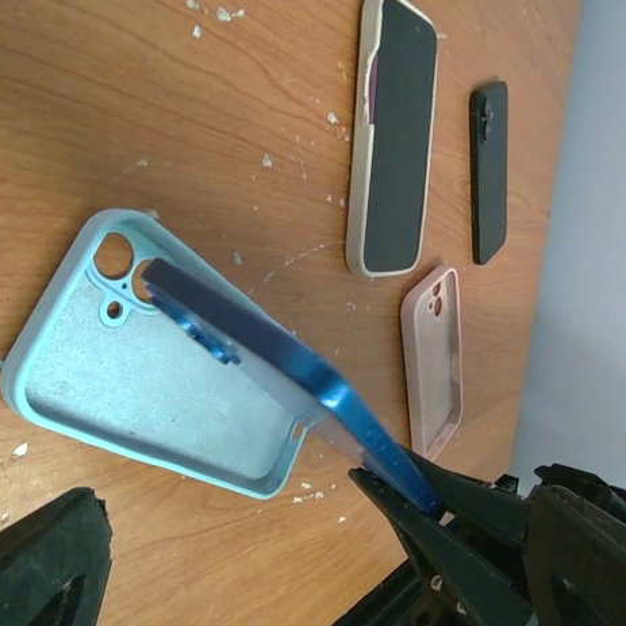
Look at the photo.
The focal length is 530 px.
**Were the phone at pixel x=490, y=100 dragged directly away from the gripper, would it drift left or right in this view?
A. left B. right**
B. right

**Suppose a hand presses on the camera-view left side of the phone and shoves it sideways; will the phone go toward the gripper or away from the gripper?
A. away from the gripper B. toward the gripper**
A. away from the gripper

